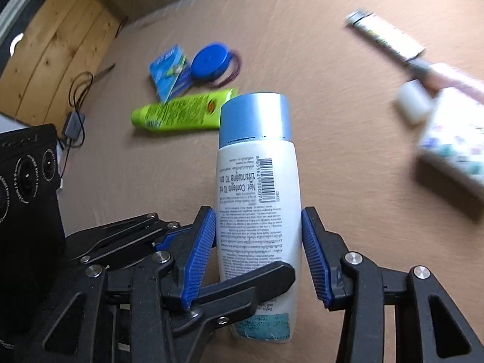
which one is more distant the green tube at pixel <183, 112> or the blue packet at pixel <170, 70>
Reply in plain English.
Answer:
Between the green tube at pixel <183, 112> and the blue packet at pixel <170, 70>, the more distant from the lens is the blue packet.
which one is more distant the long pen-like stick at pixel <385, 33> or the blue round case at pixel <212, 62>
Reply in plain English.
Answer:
Between the long pen-like stick at pixel <385, 33> and the blue round case at pixel <212, 62>, the more distant from the lens is the blue round case.
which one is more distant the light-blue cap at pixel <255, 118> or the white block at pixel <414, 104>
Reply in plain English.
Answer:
Between the light-blue cap at pixel <255, 118> and the white block at pixel <414, 104>, the more distant from the lens is the white block.
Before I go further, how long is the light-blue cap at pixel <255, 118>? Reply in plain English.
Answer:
The real-world length of the light-blue cap at pixel <255, 118> comes to approximately 0.034 m.
